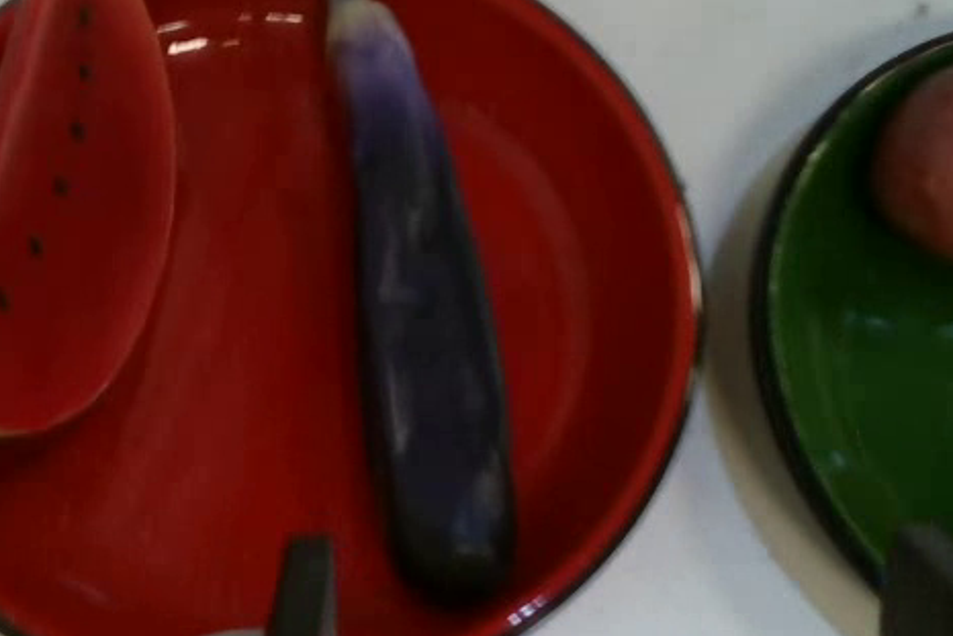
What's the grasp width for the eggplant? 3.5 cm
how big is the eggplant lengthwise 17.8 cm
